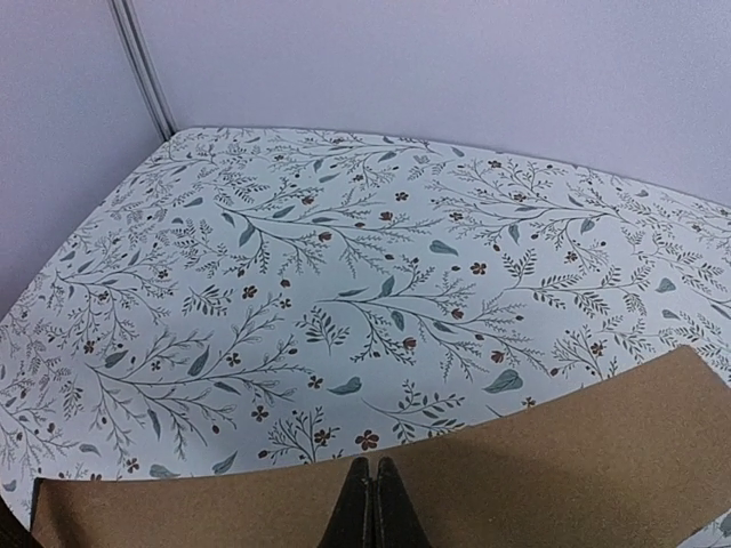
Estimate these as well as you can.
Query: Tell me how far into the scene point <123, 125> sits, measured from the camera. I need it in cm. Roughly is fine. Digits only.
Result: 61
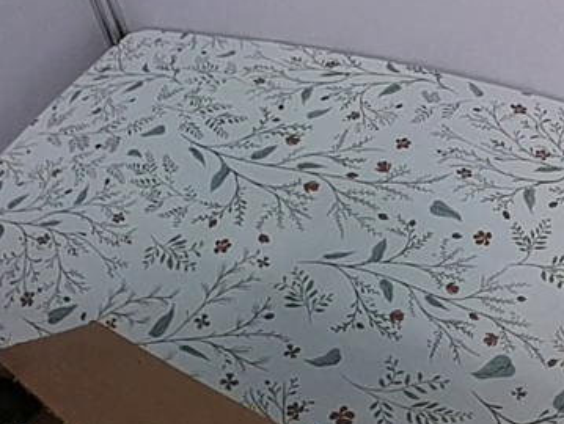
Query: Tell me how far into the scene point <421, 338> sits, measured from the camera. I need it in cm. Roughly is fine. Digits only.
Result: 40
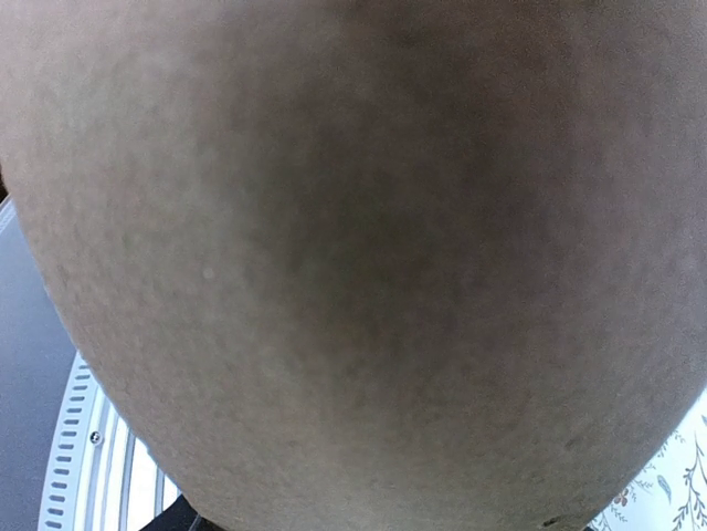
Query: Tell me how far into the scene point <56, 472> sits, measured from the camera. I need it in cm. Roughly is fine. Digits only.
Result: 20
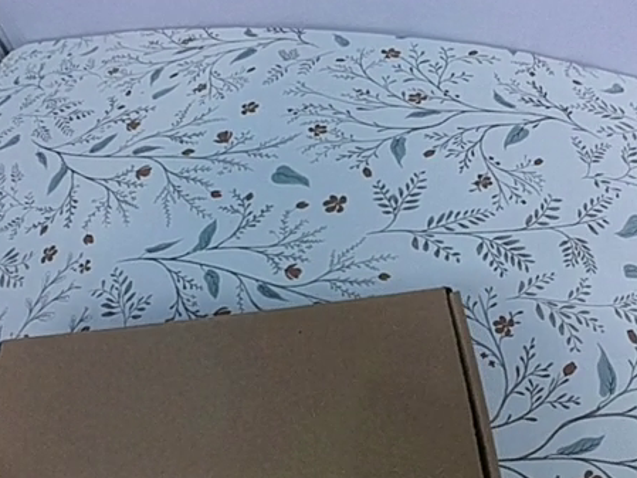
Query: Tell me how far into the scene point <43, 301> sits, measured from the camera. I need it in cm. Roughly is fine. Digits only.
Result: 33
